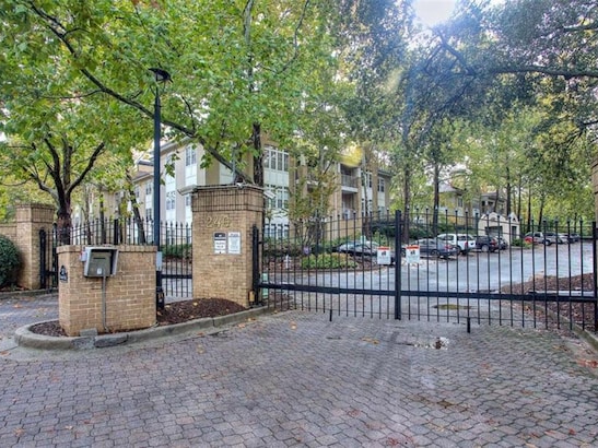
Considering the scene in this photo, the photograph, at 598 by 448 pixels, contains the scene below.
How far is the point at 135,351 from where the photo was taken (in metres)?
5.82

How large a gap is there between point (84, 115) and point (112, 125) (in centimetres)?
61

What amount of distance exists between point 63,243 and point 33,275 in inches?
46.9

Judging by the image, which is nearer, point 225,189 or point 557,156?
point 225,189

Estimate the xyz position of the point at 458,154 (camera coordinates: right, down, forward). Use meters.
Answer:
(13.35, -5.80, 32.35)

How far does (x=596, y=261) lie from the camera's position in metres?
6.19

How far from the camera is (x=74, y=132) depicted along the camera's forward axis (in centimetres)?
1024

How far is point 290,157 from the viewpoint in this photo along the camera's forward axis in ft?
105

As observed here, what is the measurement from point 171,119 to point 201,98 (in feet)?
3.44

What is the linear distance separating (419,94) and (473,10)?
2.32 meters

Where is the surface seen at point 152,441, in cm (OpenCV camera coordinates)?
(-120, 179, 328)

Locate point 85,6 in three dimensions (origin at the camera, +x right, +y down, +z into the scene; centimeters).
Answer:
(-267, -274, 506)

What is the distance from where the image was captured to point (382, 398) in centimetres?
414

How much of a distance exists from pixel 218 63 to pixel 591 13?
8659 mm

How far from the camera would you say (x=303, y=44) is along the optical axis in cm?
1069

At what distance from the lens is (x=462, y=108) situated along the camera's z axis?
1051cm

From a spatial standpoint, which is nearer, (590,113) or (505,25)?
(505,25)

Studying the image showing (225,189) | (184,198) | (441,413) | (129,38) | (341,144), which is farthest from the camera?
(184,198)

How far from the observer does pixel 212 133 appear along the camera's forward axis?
27.7ft

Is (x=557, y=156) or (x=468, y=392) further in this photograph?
(x=557, y=156)

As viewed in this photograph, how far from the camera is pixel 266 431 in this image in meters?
3.45

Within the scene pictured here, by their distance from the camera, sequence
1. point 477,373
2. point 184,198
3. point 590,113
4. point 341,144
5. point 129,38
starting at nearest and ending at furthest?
point 477,373
point 129,38
point 590,113
point 341,144
point 184,198

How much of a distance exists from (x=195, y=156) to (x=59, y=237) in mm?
19100
